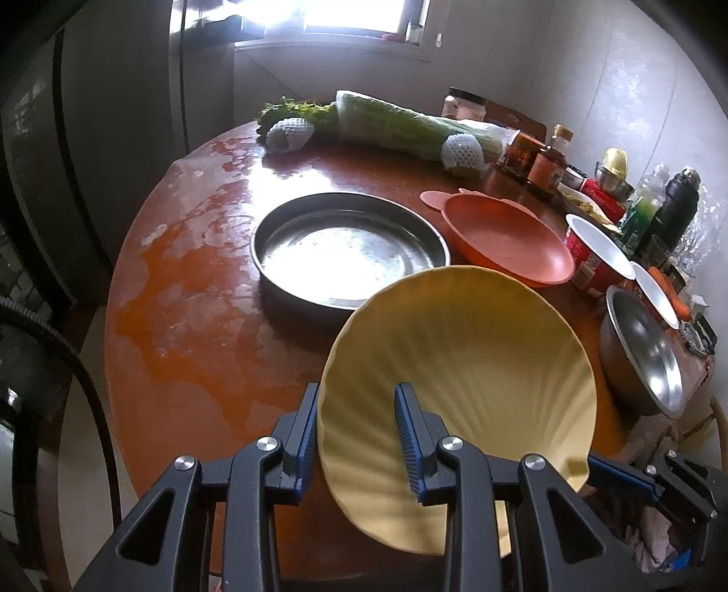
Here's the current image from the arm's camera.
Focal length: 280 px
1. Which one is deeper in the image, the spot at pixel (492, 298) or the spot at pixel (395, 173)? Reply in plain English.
For the spot at pixel (395, 173) versus the spot at pixel (492, 298), the deeper object is the spot at pixel (395, 173).
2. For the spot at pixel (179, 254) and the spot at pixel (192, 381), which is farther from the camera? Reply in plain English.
In terms of distance to the camera, between the spot at pixel (179, 254) and the spot at pixel (192, 381) the larger belongs to the spot at pixel (179, 254).
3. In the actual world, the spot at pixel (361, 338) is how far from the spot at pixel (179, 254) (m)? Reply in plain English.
Going straight from the spot at pixel (361, 338) to the spot at pixel (179, 254) covers 0.17 m.
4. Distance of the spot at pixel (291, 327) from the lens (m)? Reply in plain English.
The z-distance from the camera to the spot at pixel (291, 327) is 0.16 m.
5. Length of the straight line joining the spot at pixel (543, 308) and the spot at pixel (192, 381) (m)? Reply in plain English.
The Euclidean distance from the spot at pixel (543, 308) to the spot at pixel (192, 381) measures 0.20 m.
